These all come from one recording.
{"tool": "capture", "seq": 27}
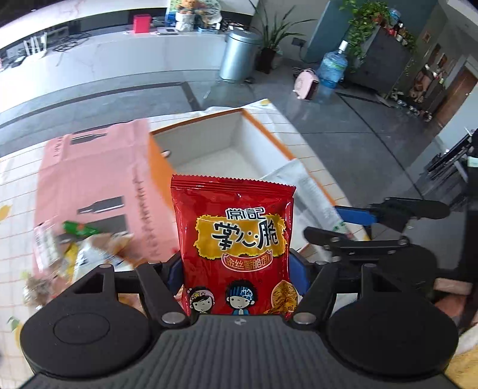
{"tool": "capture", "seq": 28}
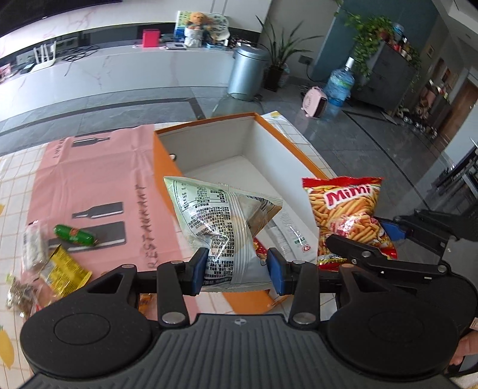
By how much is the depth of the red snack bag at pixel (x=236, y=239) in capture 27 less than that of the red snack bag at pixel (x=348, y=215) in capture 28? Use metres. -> 0.046 m
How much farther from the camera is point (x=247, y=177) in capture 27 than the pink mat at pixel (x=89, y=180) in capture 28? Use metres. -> 0.125 m
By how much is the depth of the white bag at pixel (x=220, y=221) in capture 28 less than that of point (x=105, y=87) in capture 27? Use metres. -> 1.039 m
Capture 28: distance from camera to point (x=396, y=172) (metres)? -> 1.568 m
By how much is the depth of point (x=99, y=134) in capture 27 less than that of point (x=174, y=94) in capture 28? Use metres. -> 0.982 m
